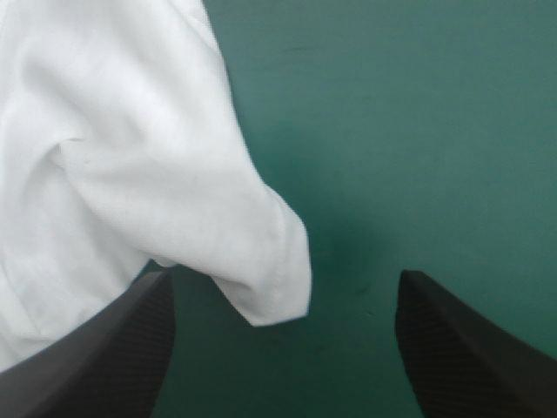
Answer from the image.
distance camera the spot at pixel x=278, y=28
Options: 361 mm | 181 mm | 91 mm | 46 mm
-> 181 mm
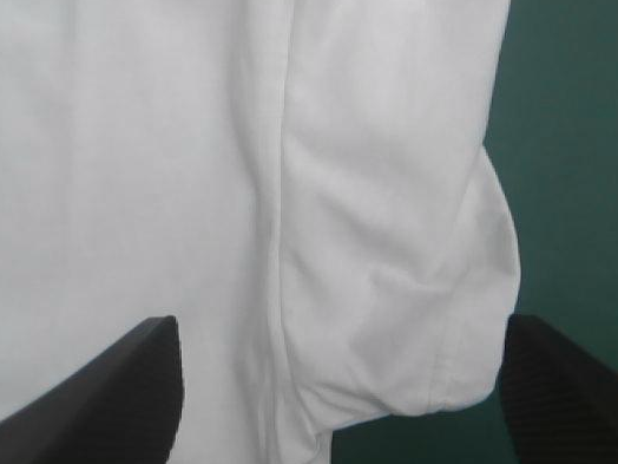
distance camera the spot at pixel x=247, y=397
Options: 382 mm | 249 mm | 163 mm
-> 249 mm
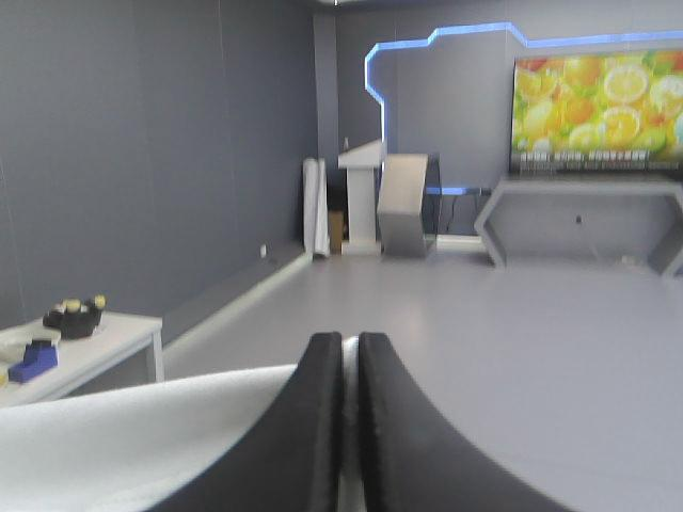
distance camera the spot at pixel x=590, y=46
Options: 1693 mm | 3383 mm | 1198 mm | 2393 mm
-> 3383 mm
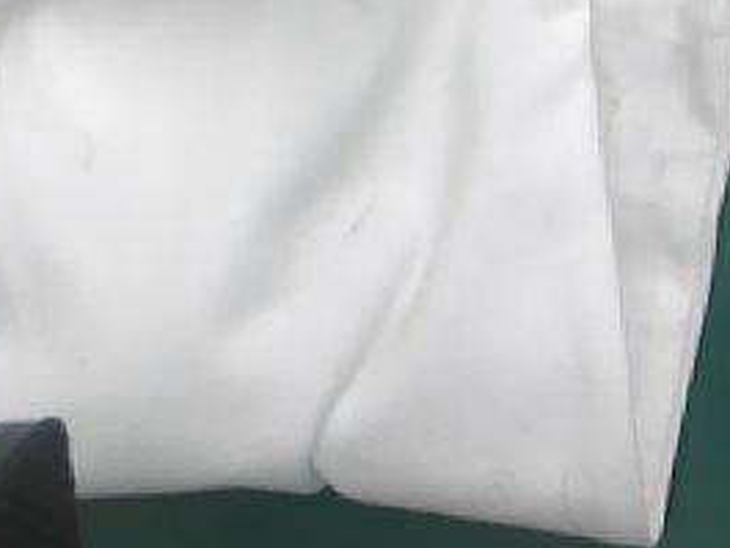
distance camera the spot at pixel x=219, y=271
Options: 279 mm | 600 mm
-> 279 mm
